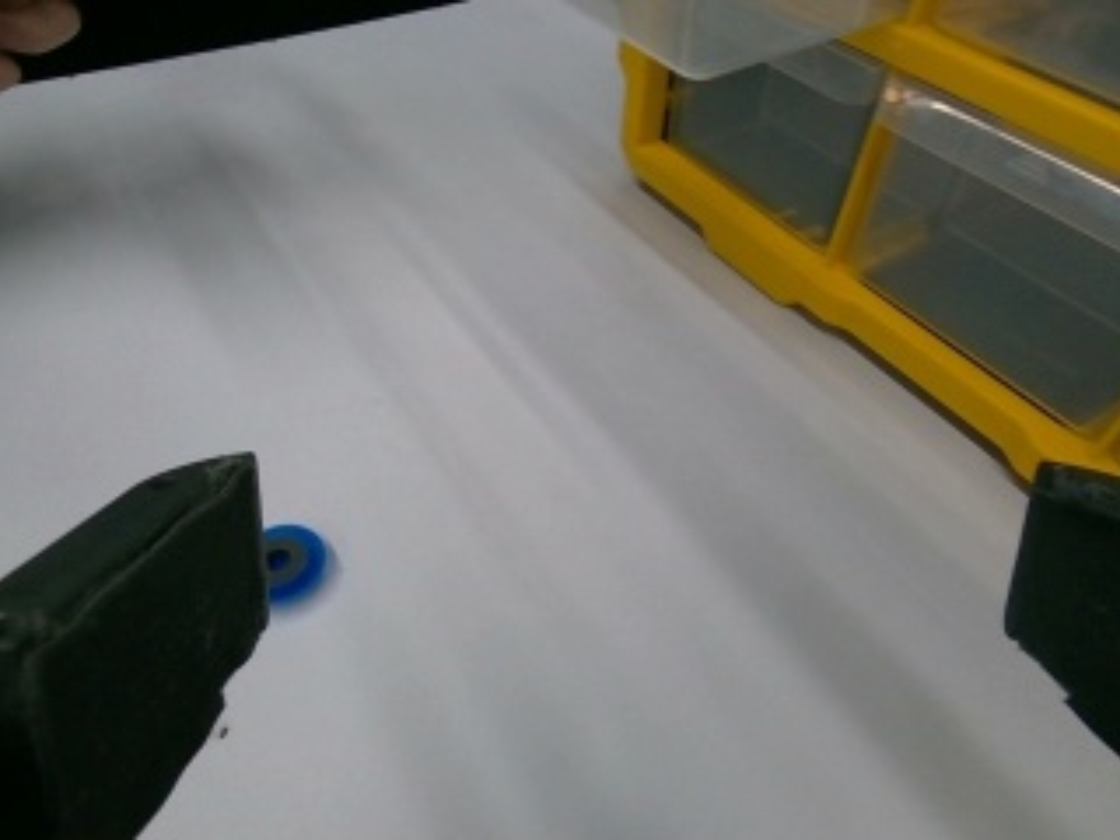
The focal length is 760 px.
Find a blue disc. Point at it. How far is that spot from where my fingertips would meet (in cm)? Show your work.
Where the fingertips would meet: at (619, 464), depth ≈ 11.2 cm
Blue disc: at (295, 551), depth ≈ 23.6 cm
Ahead = object depth − fingertip depth = 23.6 − 11.2 = 12.4 cm
Right of the fingertips ≈ -9.0 cm
Down from the fingertips ≈ 3.4 cm
Straight-line distance = √(ahead² + right² + down²) = √(12.4² + (-9.0)² + 3.4²) = 15.7 cm
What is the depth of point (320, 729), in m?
0.207
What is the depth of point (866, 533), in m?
0.256
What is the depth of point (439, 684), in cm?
21.6
